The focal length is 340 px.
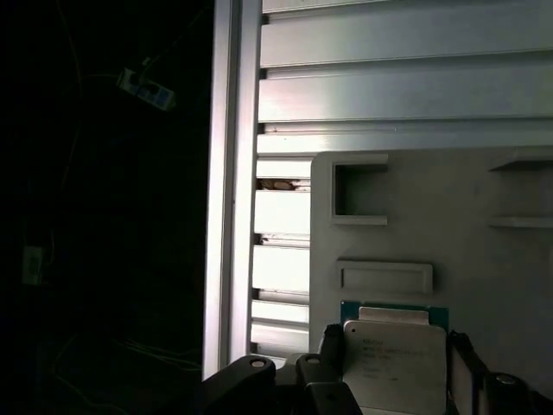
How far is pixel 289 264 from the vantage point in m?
0.24

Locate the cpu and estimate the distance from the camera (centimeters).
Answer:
(393, 367), 14.8 centimeters

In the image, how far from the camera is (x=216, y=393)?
3.83 inches

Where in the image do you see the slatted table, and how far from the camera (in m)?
(381, 87), 0.227 m

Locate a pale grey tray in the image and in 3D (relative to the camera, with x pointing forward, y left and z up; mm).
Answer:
(483, 189), at (205, -126, 15)

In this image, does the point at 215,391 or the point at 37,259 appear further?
the point at 37,259

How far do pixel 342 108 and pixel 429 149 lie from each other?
6.3 cm

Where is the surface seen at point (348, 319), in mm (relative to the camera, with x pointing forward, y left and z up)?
(157, -34, -48)

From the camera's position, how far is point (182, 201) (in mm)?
1095

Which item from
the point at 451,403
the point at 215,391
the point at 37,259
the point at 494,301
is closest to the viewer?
the point at 215,391

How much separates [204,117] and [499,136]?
97.7cm

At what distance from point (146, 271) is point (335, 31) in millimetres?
1063

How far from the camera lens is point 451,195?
0.687 feet

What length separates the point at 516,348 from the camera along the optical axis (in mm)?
201

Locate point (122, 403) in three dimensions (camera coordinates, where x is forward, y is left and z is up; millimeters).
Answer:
(1169, 527, -653)

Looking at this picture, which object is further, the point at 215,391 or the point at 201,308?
the point at 201,308

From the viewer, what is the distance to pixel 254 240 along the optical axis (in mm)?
250

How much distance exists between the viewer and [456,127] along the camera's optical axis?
21.5 cm

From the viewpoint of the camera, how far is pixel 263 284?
0.811 feet

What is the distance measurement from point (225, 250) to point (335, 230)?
0.08m
